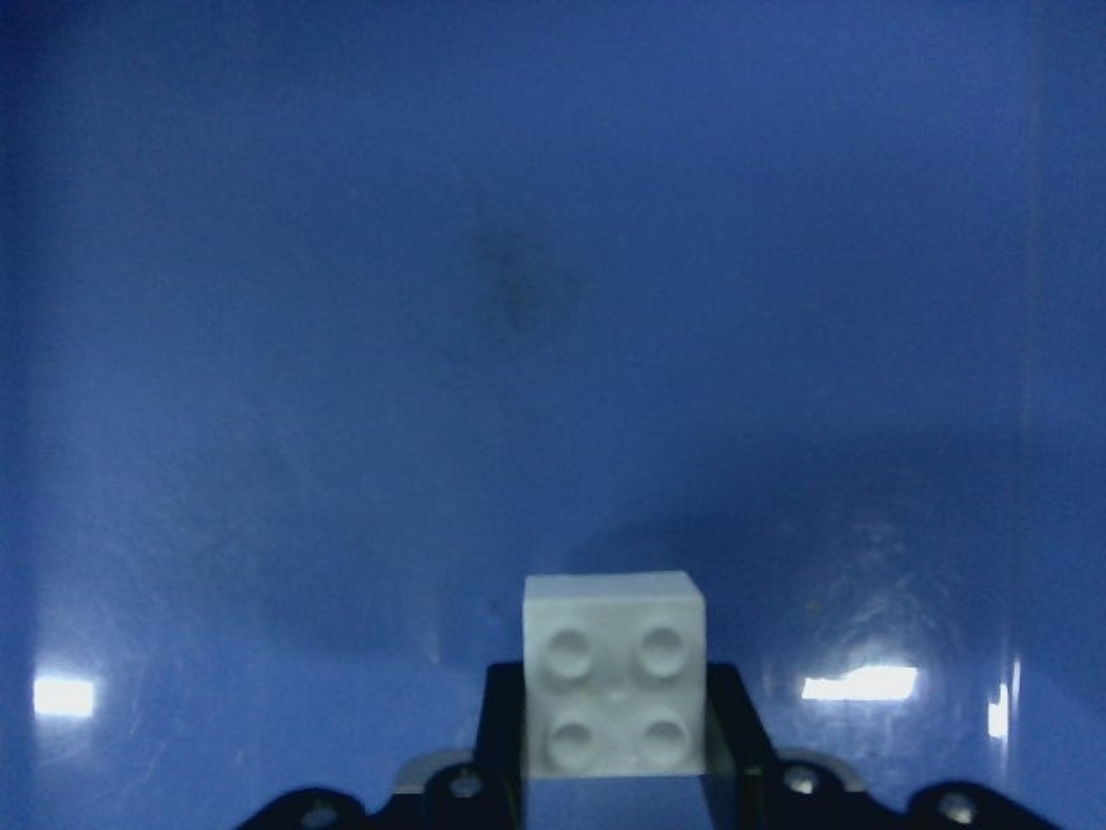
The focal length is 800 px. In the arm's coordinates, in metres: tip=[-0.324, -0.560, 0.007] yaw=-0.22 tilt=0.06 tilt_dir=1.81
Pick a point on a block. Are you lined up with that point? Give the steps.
Block: pixel (612, 640)
Where the gripper would land: (619, 705)
Error right in the image ≈ -0.002 m
Error up in the image ≈ 0.018 m
Image right, in the arm's axes = (cos(yaw), sin(yaw)) = (cos(-0.22), sin(-0.22)) = (0.976, -0.218)
Image up, in the arm's axes = (-sin(yaw), cos(yaw)) = (0.218, 0.976)
Move = error right · image right + error up · image up = -0.002 · (0.976, -0.218) + 0.018 · (0.218, 0.976) = (0.002, 0.018) m
Target = tip + move = (-0.324, -0.560) + (0.002, 0.018) = (-0.322, -0.542) m
Length of the move = √(0.002² + 0.018²) = 0.018 m
Lined up (within 0.02 m)? 0.018 < 0.02, so yes
